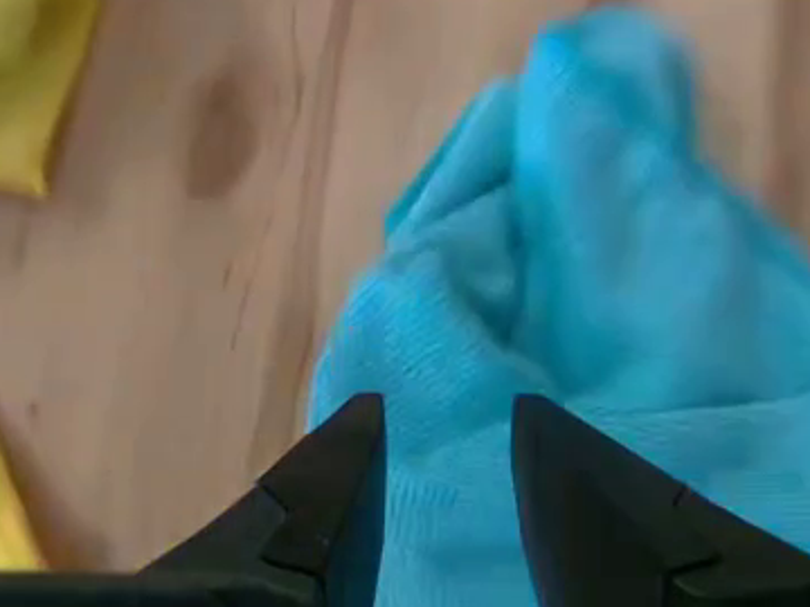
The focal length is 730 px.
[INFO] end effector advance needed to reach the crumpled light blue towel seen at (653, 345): 6.3 cm
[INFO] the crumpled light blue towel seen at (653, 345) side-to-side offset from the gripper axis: Right 5.2 cm
